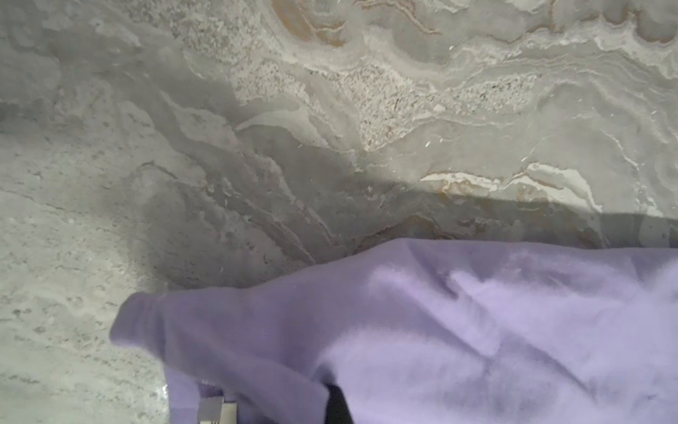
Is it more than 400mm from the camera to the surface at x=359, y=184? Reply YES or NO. NO
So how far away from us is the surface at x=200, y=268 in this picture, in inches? Approximately 5.6in
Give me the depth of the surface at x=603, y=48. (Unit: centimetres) Approximately 17.8cm
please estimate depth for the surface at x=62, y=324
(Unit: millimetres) Approximately 131mm
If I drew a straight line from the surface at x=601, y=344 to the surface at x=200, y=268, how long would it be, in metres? Approximately 0.216m
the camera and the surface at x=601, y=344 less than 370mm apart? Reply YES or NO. YES
